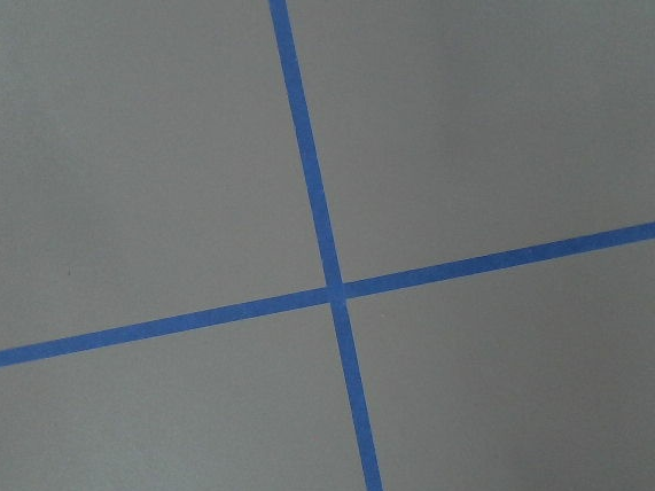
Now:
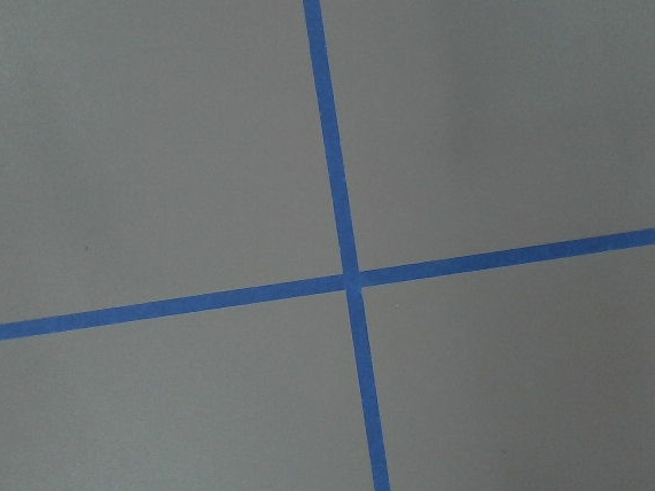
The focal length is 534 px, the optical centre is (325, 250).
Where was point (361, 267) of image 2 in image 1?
[344, 279]
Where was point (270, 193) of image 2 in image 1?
[249, 209]
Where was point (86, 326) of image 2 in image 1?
[74, 350]
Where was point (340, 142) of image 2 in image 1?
[317, 155]
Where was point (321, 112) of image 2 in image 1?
[297, 126]
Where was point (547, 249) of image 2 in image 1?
[531, 252]
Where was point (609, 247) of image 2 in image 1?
[594, 246]
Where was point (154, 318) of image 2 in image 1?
[140, 339]
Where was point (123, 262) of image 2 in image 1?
[107, 285]
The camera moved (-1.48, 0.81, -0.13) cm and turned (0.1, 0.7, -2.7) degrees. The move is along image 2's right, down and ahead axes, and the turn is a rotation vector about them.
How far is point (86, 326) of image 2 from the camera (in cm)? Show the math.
Same point in image 1: (74, 350)
Lens distortion: small
Without the rotation = (74, 350) rotated by (-0.1, -0.7, 2.7) degrees = (61, 339)
Shift in x = 61 - 86 = -25 px
Pixels from centre = 61 - 325 = -264 px
Depth = (focal length × move right - pixels from centre × move ahead) / shift = (534 × (-1.48) - (-264) × (-0.13)) / (-25) = (-790.32 - 34.32) / (-25) = -824.64 / (-25) = 33.0 cm
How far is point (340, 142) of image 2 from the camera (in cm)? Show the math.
Same point in image 1: (317, 155)
Lens distortion: small
Without the rotation = (317, 155) rotated by (-0.1, -0.7, 2.7) degrees = (315, 156)
Shift in x = 315 - 340 = -25 px
Pixels from centre = 315 - 325 = -10 px
Depth = (focal length × move right - pixels from centre × move ahead) / shift = (534 × (-1.48) - (-10) × (-0.13)) / (-25) = (-790.32 - 1.3) / (-25) = -791.62 / (-25) = 31.7 cm
